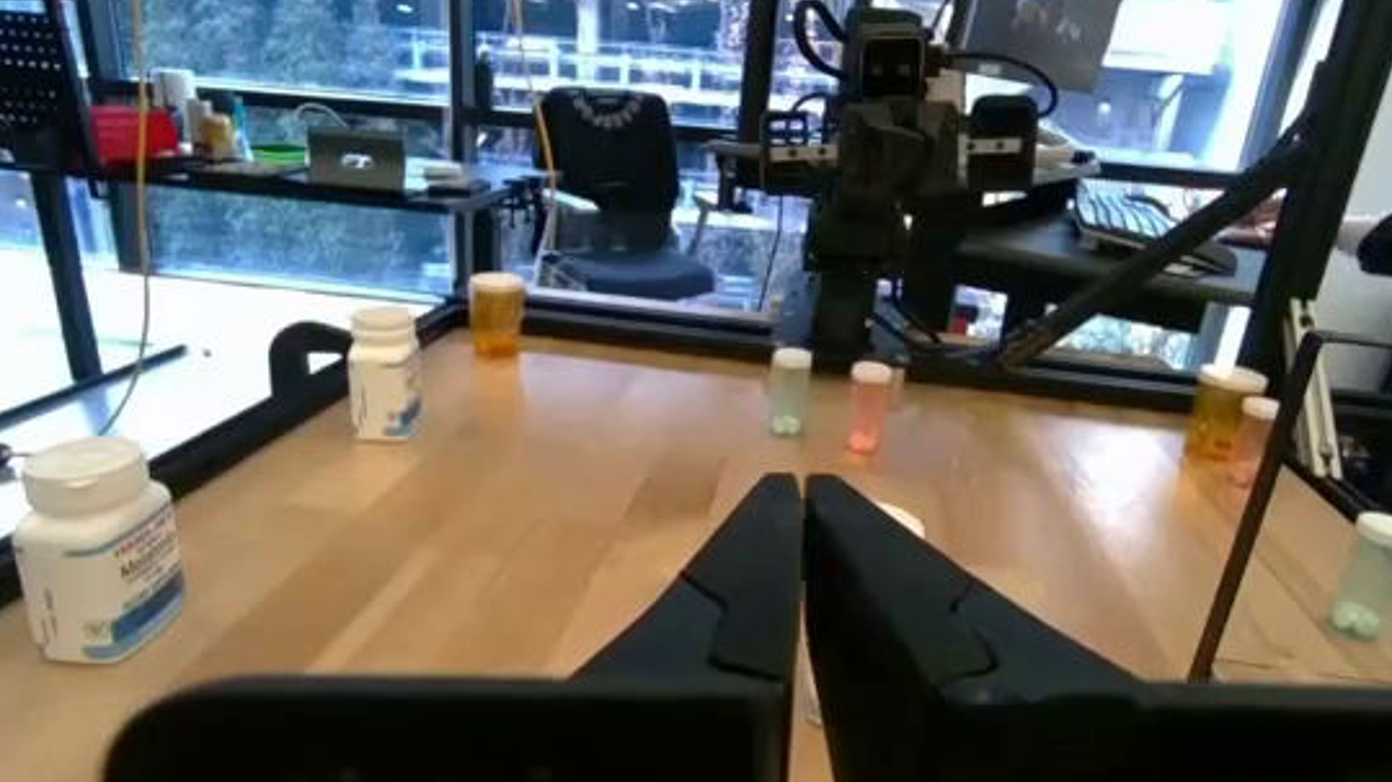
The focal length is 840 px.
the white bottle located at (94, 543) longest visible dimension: 0.092 m
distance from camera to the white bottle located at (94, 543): 0.324 m
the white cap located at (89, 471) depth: 0.324 m
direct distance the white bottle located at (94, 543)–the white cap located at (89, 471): 0.028 m
